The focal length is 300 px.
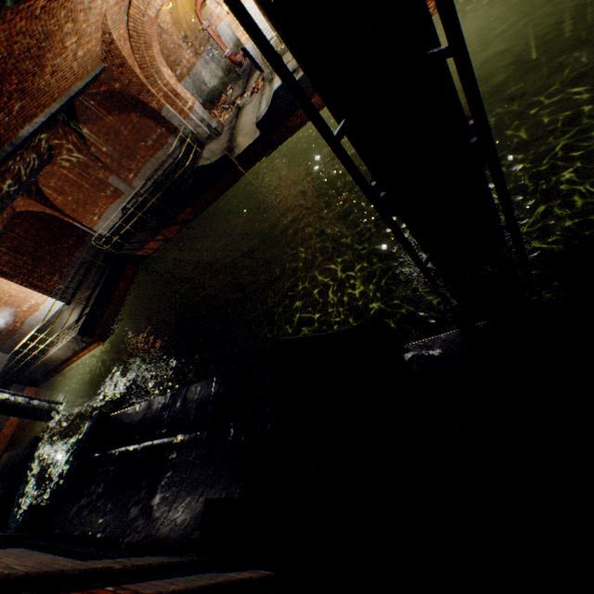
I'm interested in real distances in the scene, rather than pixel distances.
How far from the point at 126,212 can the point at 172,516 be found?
17183 mm

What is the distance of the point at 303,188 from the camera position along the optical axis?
13.3m

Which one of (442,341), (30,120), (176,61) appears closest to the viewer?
(442,341)

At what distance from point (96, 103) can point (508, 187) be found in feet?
52.2

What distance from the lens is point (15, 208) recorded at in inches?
587

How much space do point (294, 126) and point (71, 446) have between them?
12663mm

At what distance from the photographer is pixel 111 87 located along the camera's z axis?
1134 cm

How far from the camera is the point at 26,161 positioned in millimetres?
11062

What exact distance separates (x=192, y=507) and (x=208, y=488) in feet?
0.80

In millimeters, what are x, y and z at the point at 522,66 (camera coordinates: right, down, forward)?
(7169, -7317, 9422)

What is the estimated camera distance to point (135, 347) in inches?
598

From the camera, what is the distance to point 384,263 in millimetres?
10555

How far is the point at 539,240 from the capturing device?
7676 mm

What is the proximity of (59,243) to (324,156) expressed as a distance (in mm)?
15078

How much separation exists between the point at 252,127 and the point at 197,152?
332 centimetres

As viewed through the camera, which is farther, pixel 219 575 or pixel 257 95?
pixel 257 95

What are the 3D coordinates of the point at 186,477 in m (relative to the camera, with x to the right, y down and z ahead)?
(-1.47, 2.39, 3.93)

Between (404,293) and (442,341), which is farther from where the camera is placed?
(404,293)

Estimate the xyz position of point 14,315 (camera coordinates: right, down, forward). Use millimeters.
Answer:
(-15641, 1002, 16438)

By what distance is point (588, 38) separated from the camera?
8.63 meters

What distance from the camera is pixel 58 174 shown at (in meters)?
15.1

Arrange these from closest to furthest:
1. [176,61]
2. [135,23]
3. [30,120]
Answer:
[30,120]
[135,23]
[176,61]

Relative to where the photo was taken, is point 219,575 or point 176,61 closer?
point 219,575
